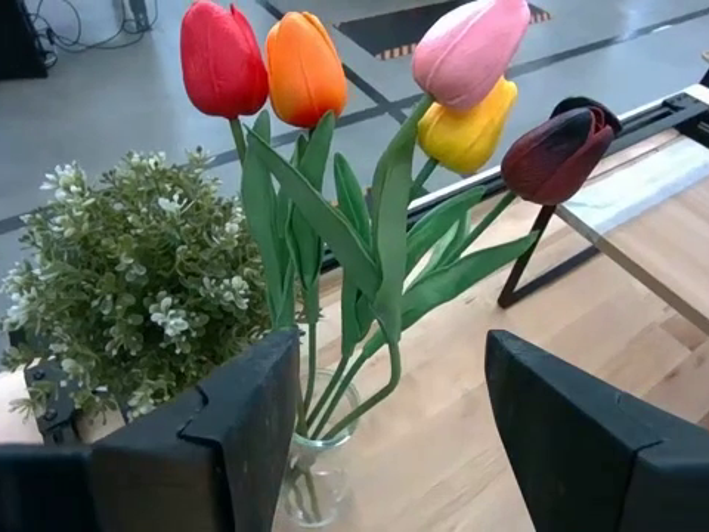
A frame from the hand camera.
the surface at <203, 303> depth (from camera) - 10.3 in
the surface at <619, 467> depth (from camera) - 2.4 in
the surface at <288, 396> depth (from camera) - 3.7 in
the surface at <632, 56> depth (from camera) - 114.3 in
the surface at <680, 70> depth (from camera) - 111.6 in
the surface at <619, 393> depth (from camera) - 2.9 in
